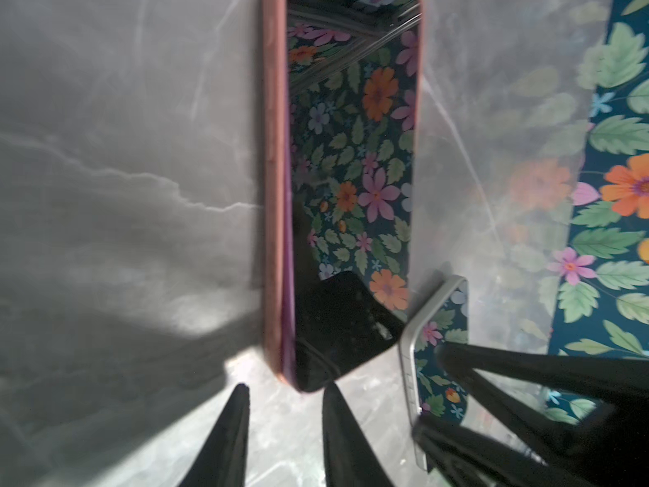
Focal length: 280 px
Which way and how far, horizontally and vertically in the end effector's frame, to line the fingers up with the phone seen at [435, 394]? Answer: Shift 10.9 centimeters right and 9.5 centimeters down.
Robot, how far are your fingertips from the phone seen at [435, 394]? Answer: The gap is 16.1 centimeters.
